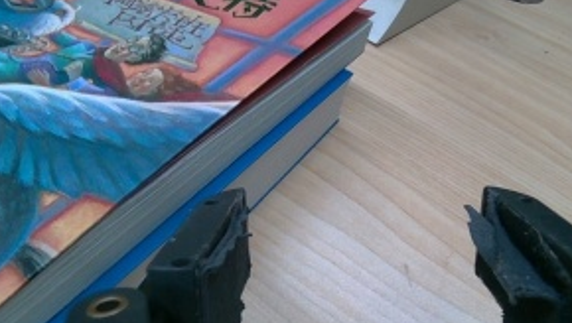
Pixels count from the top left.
(1) What is the distance between the spot at pixel (58, 71) and the spot at pixel (403, 237), measured point to point? Measure in m. Answer in JSON.
Solution: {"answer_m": 0.144}
(2) Please tell me the depth of the spot at pixel (58, 71) as seen from the camera. Measure in m. Answer in JSON.
Solution: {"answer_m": 0.156}
(3) Is the distance from the camera to the spot at pixel (68, 160) greater than the distance to the spot at pixel (77, 60)? Answer in JSON.
Solution: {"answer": false}
(4) Please tell me the depth of the spot at pixel (131, 253) as seen from the camera. Measure in m. Answer in JSON.
Solution: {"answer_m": 0.129}
(5) please estimate depth for the spot at pixel (403, 237)
Measure in m. Answer in JSON.
Solution: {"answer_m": 0.178}
